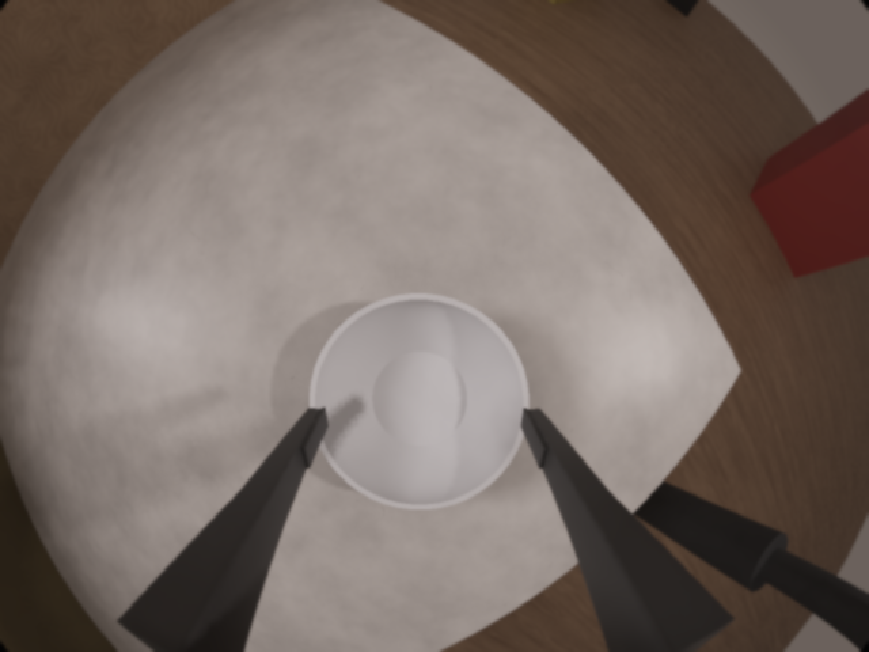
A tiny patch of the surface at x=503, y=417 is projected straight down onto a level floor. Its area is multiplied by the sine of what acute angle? about 38°
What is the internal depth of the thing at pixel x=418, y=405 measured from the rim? about 0.036 m
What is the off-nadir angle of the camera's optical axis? about 6°
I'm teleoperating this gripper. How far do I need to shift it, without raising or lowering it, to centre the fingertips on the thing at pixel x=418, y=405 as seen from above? about 0.004 m
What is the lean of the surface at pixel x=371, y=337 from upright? about 43°
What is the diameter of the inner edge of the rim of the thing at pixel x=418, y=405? about 0.124 m
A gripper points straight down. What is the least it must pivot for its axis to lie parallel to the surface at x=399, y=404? about 90°
